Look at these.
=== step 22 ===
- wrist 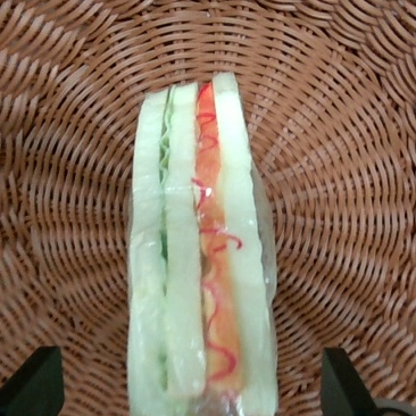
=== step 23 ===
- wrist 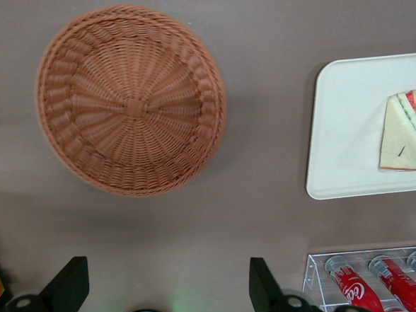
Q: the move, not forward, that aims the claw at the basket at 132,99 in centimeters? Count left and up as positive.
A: (8.6, 12.5)
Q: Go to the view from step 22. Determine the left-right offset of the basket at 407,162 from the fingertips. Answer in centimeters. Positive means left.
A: -10.9
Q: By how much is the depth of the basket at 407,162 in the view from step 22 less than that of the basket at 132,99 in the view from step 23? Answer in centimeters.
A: 22.3
